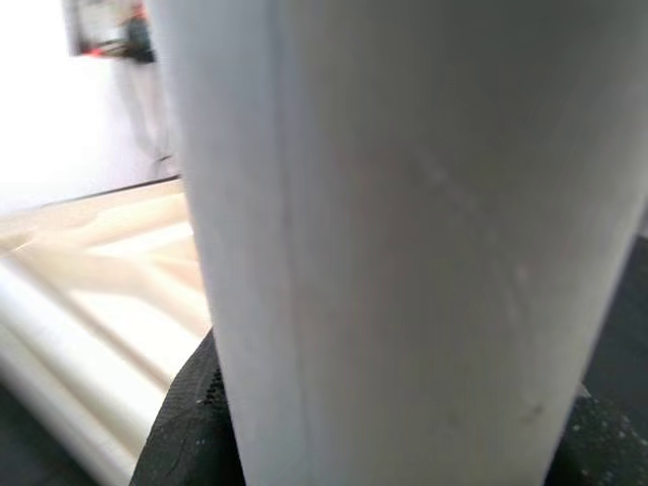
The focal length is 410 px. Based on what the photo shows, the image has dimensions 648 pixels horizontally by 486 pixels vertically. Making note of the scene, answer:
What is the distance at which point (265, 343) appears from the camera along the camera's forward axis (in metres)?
0.06

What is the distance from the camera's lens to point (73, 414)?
0.21m

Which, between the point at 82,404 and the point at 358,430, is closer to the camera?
the point at 358,430

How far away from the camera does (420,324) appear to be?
0.05 m

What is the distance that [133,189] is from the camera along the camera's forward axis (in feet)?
1.74

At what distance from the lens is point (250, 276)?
0.190ft

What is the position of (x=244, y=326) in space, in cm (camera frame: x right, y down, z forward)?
(-1.2, 1.3, 6.2)

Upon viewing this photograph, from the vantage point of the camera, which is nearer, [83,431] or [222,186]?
[222,186]

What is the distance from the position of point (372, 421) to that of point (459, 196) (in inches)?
1.40

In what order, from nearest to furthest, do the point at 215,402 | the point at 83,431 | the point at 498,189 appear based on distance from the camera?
the point at 498,189 < the point at 215,402 < the point at 83,431

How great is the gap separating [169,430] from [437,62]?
64 mm

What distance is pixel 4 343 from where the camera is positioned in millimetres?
236

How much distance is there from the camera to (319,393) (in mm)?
60

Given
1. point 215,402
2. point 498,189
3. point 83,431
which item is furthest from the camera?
point 83,431

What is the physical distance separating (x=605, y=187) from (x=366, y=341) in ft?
0.12

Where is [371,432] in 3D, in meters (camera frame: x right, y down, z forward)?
(0.007, 0.029, 0.061)

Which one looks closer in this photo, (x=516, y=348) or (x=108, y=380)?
(x=516, y=348)

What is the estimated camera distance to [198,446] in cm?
6.2

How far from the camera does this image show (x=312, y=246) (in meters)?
0.05

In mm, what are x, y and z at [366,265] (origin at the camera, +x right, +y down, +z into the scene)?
(5, 3, 51)

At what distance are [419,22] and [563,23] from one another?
0.051 feet

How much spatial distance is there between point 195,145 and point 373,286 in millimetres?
30
